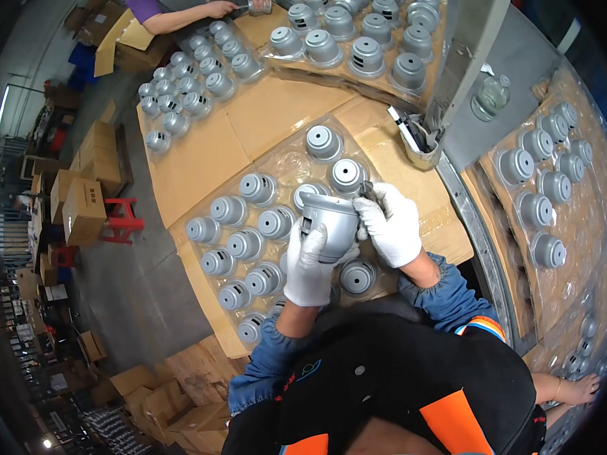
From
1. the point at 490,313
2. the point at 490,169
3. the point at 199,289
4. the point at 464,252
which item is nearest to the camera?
the point at 490,313

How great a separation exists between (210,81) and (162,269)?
1.696m

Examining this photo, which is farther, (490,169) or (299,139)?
(299,139)

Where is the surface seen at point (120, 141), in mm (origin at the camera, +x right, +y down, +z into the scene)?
(-1970, -941, 1828)

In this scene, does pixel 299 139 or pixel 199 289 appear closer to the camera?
pixel 299 139

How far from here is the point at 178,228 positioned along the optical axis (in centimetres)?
71.8

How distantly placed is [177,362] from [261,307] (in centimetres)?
163.6

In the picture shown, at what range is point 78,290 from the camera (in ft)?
7.585

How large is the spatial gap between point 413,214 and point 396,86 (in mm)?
364

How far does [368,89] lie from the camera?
0.505m

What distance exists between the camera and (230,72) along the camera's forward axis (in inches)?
25.44

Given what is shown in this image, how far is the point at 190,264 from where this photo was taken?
0.703 meters

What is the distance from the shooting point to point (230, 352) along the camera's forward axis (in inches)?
26.17

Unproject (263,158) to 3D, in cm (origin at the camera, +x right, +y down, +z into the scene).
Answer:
(-10.8, -19.2, 62.5)

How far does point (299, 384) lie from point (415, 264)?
209 millimetres

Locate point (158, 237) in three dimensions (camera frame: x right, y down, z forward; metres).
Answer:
(-1.271, 0.094, 1.768)

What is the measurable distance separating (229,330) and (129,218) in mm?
1677

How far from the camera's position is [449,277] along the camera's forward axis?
285 mm

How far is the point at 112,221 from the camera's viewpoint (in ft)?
4.864

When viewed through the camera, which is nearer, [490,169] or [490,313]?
[490,313]

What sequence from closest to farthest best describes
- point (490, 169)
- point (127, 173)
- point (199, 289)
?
point (490, 169)
point (199, 289)
point (127, 173)

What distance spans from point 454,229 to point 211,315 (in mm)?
755

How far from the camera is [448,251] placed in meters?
0.494
